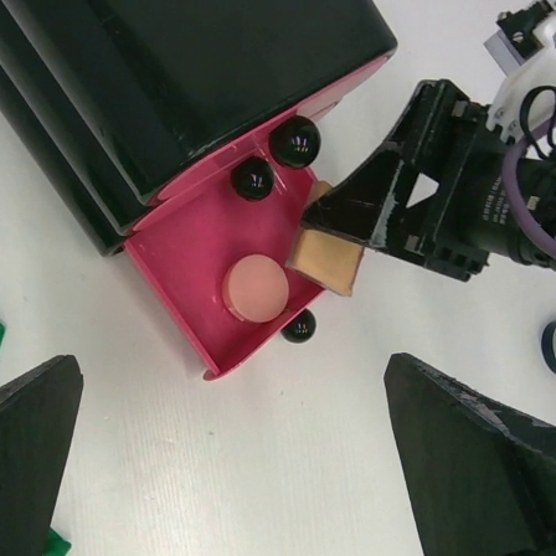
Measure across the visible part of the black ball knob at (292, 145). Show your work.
True size ≈ 2.9 cm
Edge pixels: (274, 159), (317, 129)
Apparent size = √((317 - 274)² + (159 - 129)²) = 52 px
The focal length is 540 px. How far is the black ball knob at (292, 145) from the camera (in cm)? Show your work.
Distance from the camera = focal length · true size / apparent size = 540 · 2.9 / 52 = 30.1 cm
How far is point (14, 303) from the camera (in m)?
0.375
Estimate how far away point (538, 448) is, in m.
0.081
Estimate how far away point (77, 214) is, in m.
0.380
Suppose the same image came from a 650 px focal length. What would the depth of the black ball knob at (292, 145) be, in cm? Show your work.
Distance from the camera = focal length · true size / apparent size = 650 · 2.9 / 52 = 36.2 cm
